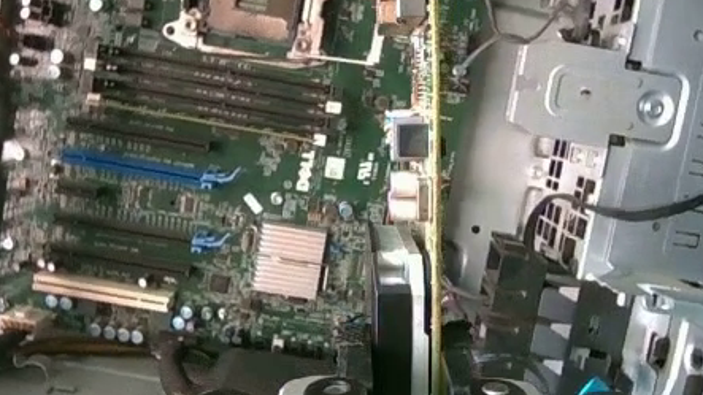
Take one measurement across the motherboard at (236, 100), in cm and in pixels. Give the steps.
Actual span ~ 28.7 cm
Endpoints: (5, 65), (457, 134)
Span in the image = sqrt((457 - 5)**2 + (134 - 65)**2) = 457 px
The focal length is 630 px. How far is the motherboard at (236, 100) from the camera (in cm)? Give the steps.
Distance from the camera = focal length * actual span / span in the image = 630 * 28.7 / 457 = 39.6 cm
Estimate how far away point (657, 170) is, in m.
0.322
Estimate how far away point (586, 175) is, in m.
0.343
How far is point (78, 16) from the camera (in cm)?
38.6
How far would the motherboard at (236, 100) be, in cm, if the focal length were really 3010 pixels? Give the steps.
Distance from the camera = focal length * actual span / span in the image = 3010 * 28.7 / 457 = 189.0 cm
